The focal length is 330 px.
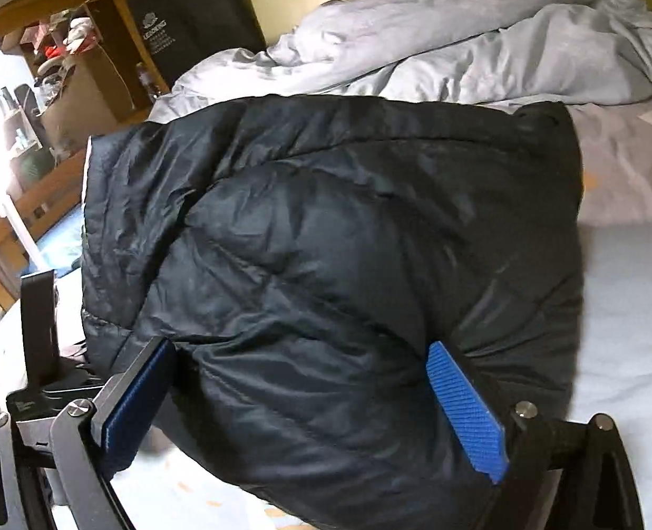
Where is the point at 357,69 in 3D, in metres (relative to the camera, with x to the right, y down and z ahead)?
(0.070, -0.381, 0.552)

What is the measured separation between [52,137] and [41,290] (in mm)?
1796

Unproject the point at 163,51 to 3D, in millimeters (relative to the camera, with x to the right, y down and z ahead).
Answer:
(-645, -865, 983)

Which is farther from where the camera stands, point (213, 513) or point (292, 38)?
point (292, 38)

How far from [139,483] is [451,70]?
68.5cm

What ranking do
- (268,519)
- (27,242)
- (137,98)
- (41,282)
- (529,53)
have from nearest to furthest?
(268,519) < (41,282) < (529,53) < (27,242) < (137,98)

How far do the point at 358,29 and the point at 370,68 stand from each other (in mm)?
98

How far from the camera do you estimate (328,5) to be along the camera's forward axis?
0.549 metres

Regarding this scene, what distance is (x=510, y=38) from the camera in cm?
40.1

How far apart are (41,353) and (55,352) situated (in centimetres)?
1.2

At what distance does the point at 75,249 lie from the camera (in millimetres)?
602

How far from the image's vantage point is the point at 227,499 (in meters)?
0.158

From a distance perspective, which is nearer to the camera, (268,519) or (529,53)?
(268,519)

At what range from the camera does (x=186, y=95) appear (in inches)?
32.70

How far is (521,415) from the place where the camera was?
0.232 ft

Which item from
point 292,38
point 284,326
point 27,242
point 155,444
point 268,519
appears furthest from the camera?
point 292,38

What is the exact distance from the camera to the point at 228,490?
164mm

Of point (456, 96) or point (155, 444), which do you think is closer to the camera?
point (155, 444)

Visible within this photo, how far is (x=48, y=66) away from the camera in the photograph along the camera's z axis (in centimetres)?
93.2

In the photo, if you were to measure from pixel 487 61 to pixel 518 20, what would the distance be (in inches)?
5.62

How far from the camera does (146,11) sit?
33.21 inches

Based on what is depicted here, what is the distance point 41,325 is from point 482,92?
0.657 metres

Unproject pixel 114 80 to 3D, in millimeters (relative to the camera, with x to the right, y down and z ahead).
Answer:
(-885, -782, 995)
